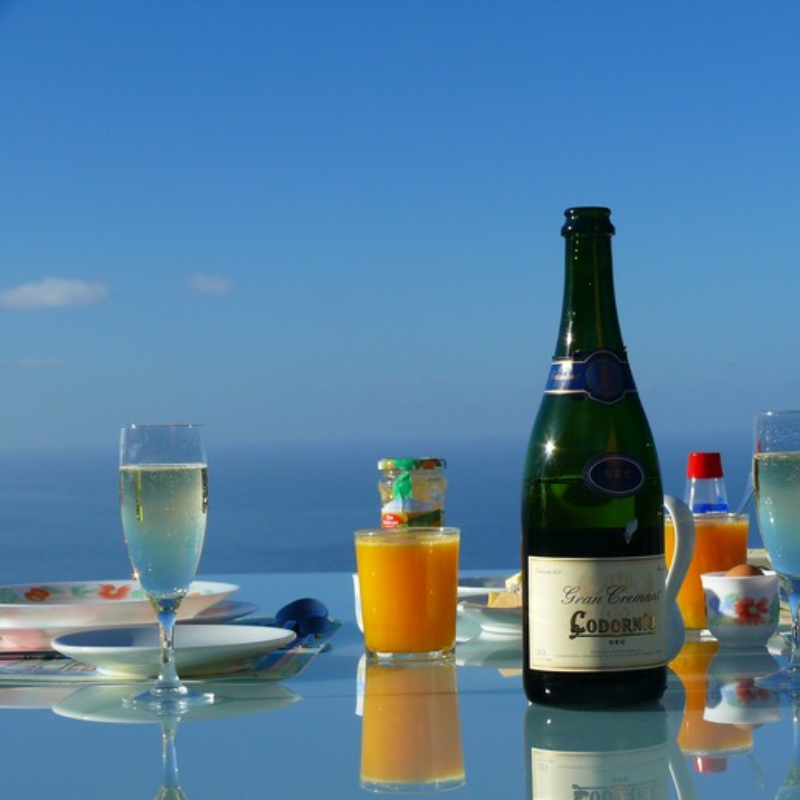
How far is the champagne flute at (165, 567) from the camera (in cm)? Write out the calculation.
Edge pixels: (162, 424), (167, 710)
Actual span ≈ 18.2 cm
Apparent span = √((167 − 162)² + (710 − 424)²) = 286 px
Focal length ≈ 2280 px
Depth = focal length × actual span / apparent span = 2280 × 18.2 / 286 = 145.1 cm
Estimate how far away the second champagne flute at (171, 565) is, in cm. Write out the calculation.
Edge pixels: (162, 424), (169, 712)
Actual span ≈ 18.4 cm
Apparent span = √((169 − 162)² + (712 − 424)²) = 288 px
Depth = focal length × actual span / apparent span = 2280 × 18.4 / 288 = 145.7 cm
